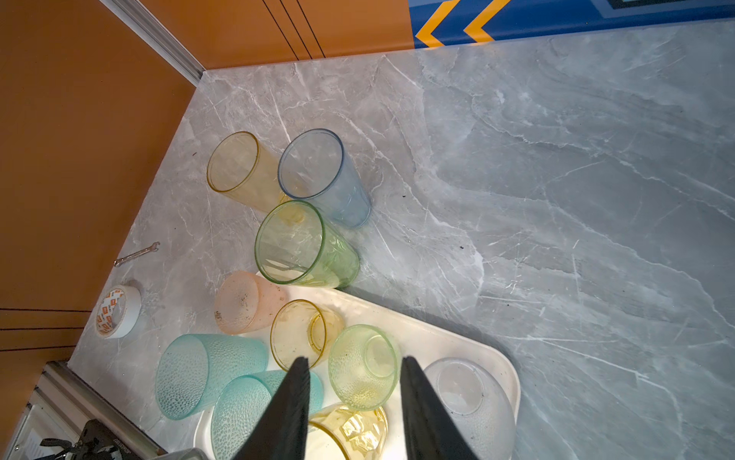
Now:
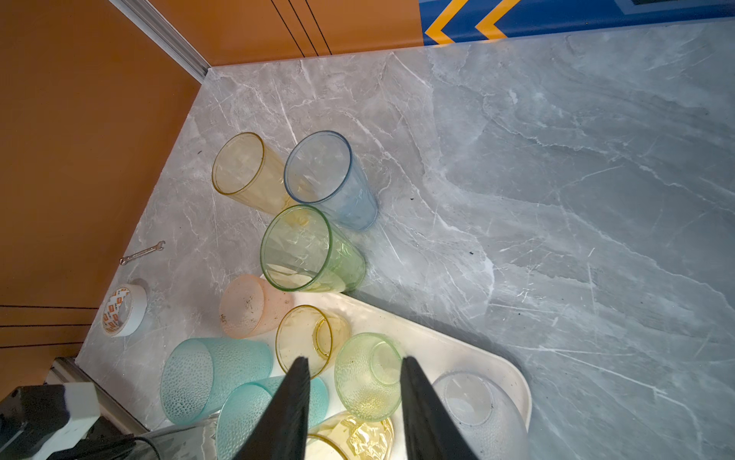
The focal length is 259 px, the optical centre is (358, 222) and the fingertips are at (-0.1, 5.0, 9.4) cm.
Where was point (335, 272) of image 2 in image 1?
[329, 266]
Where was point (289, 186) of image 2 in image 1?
[283, 183]
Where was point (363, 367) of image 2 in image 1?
[356, 361]
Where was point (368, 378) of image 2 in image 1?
[362, 371]
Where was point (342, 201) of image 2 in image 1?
[336, 197]
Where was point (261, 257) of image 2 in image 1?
[255, 253]
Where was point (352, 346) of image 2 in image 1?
[346, 339]
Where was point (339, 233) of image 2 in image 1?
[333, 229]
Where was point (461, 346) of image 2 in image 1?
[452, 337]
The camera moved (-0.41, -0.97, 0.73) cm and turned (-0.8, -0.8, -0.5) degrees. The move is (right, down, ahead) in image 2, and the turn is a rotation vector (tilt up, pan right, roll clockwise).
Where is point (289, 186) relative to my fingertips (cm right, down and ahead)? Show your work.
Same point in image 1: (283, 183)
Lens distortion: small
Corrected for the turn = (283, 183) rotated by (0.8, 0.8, 0.5) degrees = (287, 179)
Parallax in y = 179 − 186 = -7 px, too small to triangulate
Estimated depth ≈ 28.9 cm
Right of the camera ≈ -7.7 cm
Down from the camera ≈ -3.8 cm
From the fingertips = (right, down, depth) − fingertips = (-7.7, -3.8, 28.9) − (-0.1, 5.0, 9.4) = (-7.6, -8.8, 19.5) cm
Would closing now pinch that exact spot? no
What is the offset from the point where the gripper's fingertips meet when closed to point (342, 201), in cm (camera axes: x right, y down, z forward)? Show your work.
Same point in image 1: (336, 197)
Lens distortion: small
Corrected for the turn = (336, 197) rotated by (0.8, 0.8, 0.5) degrees = (340, 193)
Parallax in y = 193 − 201 = -8 px, too small to triangulate
Estimated depth ≈ 28.2 cm
Right of the camera ≈ -1.8 cm
Down from the camera ≈ -2.1 cm
From the fingertips = (right, down, depth) − fingertips = (-1.8, -2.1, 28.2) − (-0.1, 5.0, 9.4) = (-1.7, -7.1, 18.8) cm
Would closing now pinch that exact spot? no
